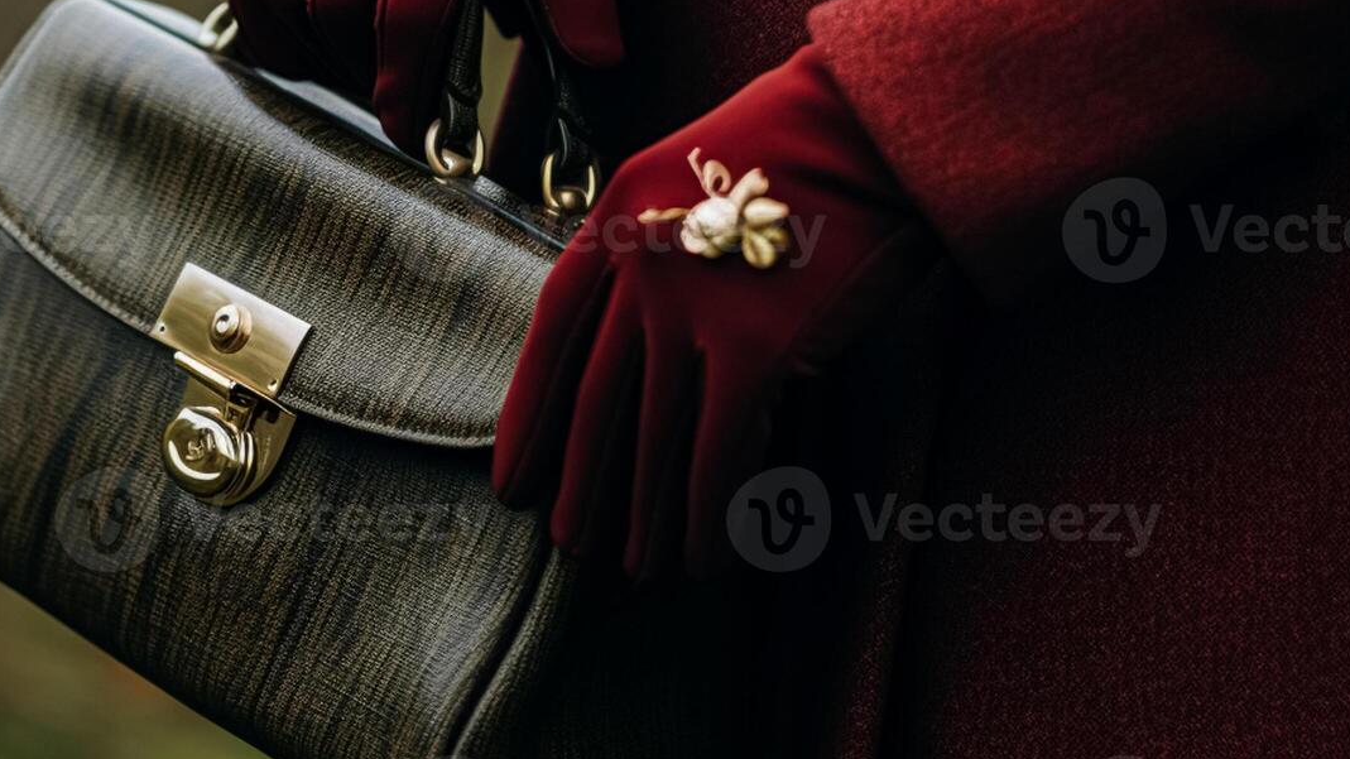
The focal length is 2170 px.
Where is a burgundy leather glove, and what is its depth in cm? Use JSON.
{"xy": [698, 317], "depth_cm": 60.2}
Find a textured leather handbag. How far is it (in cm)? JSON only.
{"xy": [280, 430], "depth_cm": 71.3}
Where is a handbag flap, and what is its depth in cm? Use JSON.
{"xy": [259, 214], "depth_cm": 73.3}
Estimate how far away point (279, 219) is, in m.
0.729
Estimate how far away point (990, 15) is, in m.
0.592
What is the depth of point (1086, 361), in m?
0.635
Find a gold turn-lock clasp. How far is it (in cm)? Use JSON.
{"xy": [225, 385], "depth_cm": 72.0}
